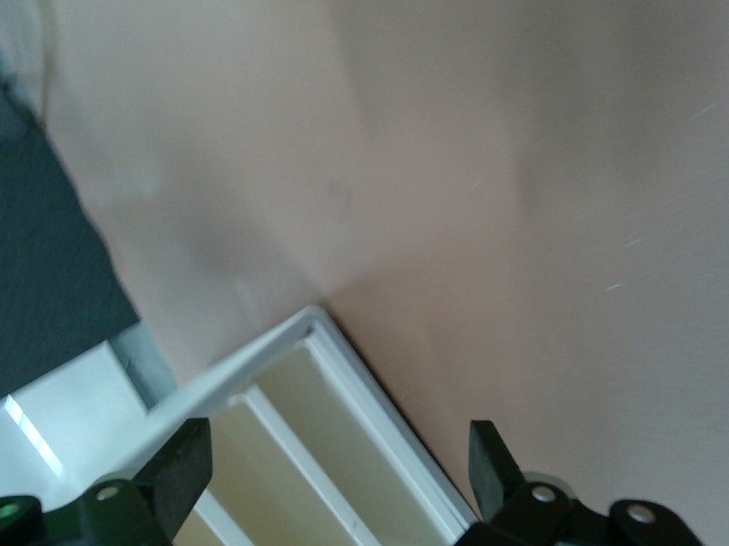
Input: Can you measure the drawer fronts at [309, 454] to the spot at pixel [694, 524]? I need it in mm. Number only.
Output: 243
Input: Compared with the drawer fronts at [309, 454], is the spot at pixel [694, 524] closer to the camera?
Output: Yep.
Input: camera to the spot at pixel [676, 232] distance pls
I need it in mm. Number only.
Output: 189
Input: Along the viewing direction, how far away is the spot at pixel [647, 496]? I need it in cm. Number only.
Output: 26.3
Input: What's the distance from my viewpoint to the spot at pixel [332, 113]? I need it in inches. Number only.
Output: 10.7
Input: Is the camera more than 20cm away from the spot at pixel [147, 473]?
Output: Nope.
